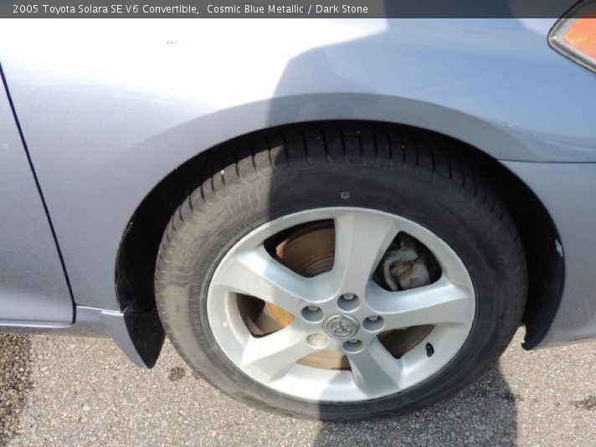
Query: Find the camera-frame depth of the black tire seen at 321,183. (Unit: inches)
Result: ~55.6 in
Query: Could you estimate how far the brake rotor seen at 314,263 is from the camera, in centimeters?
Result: ~160.4 cm
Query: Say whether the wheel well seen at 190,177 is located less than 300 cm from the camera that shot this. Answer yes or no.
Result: Yes
